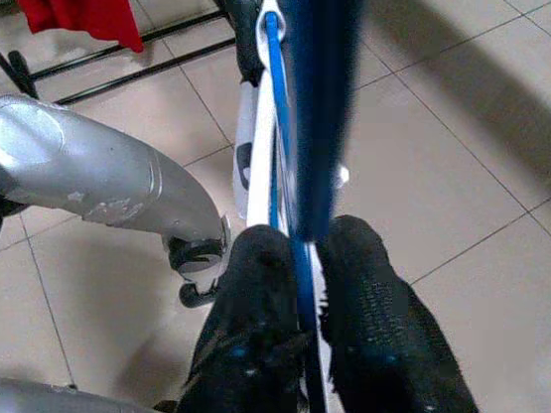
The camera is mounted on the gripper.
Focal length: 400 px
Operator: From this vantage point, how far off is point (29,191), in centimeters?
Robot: 34.6 cm
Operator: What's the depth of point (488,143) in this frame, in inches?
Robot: 43.7 in
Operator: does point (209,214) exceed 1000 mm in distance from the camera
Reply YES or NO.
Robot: NO
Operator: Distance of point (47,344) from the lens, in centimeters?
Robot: 87.8 cm
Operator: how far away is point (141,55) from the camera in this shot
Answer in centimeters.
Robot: 130.9 cm
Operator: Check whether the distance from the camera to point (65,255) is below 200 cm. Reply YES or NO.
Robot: YES
